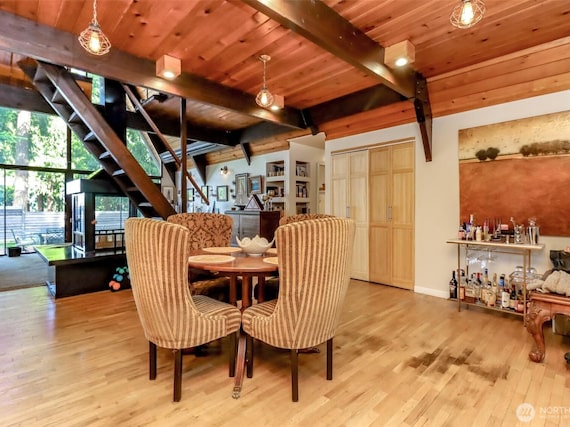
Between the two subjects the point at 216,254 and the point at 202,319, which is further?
the point at 216,254

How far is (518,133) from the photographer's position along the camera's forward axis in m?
3.23

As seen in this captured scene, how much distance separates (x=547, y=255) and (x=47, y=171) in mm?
9363

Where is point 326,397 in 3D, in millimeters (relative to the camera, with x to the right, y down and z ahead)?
(244, 1093, 1811)

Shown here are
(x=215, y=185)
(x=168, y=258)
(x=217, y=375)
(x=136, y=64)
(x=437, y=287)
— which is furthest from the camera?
(x=215, y=185)

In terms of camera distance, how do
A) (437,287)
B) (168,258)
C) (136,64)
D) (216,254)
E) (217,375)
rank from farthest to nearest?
(437,287) → (136,64) → (216,254) → (217,375) → (168,258)

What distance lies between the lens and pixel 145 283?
69.1 inches

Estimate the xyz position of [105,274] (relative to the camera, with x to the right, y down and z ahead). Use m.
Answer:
(-2.44, 0.83, 4.18)

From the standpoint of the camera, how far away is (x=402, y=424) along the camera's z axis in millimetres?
1579

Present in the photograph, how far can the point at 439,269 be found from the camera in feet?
12.8

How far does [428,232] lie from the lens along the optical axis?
3.98 meters

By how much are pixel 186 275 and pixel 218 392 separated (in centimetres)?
77

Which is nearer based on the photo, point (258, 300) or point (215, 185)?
point (258, 300)

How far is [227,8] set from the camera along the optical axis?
2.33 metres

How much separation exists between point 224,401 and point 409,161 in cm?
362

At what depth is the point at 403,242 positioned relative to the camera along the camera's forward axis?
4248 millimetres

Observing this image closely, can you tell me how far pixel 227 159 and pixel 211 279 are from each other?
479 centimetres

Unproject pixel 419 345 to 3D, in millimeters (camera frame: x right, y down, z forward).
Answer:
(1101, 1084, 2496)

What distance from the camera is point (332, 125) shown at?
16.0 feet

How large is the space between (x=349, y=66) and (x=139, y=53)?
212 centimetres

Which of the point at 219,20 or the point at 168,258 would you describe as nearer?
the point at 168,258

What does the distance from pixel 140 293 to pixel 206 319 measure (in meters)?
0.42

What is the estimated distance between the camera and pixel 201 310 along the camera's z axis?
1929 mm
